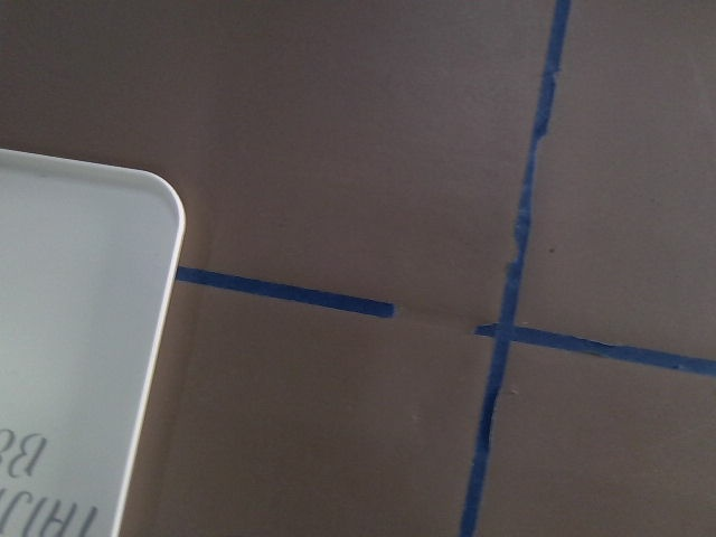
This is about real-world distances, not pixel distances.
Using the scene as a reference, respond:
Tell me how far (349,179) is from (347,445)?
176mm

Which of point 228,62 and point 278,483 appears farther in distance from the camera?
point 228,62

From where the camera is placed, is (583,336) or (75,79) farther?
(75,79)

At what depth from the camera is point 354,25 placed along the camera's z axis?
360mm

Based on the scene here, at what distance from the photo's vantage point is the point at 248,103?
1.173 ft

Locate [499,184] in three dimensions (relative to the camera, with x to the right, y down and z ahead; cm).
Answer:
(9.4, -5.5, 34.6)

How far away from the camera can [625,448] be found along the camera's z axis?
12.95 inches

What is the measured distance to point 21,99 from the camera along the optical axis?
36.3cm

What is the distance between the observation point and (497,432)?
1.091 feet

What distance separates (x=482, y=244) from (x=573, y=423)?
0.421 feet

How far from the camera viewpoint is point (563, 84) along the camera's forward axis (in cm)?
35.1

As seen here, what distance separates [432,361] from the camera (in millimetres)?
338

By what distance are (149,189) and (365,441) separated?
222mm

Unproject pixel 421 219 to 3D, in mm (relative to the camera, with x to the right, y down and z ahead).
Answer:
(41, -31, 346)

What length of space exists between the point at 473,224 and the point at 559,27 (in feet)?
0.491

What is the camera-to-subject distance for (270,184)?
0.352 metres

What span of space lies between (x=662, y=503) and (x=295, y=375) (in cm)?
24.7

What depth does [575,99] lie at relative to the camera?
1.147 ft

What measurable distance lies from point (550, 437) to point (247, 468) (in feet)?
0.644

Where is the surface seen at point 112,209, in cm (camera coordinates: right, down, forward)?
(-16.8, -3.9, 35.2)

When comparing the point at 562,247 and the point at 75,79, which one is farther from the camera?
the point at 75,79
